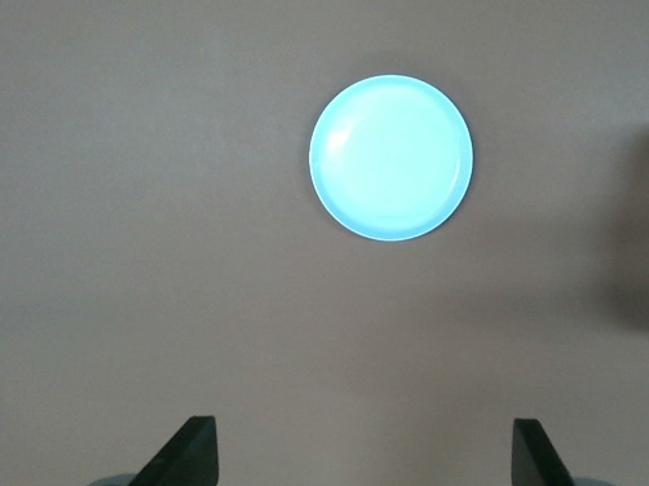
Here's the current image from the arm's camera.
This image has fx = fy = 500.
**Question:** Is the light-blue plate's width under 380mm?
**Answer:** yes

